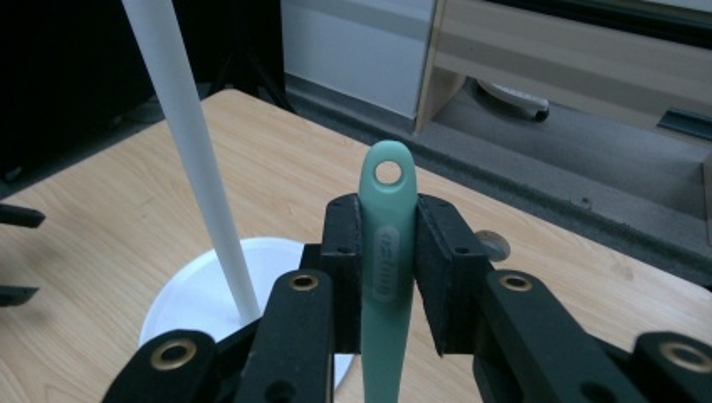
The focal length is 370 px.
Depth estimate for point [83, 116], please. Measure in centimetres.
Around 137.1 cm.

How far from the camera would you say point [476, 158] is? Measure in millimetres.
It's roughly 1619 mm from the lens.

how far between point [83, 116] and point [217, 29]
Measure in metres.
Looks like 0.670 m.

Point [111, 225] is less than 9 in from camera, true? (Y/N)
N

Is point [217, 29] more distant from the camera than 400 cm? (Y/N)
N

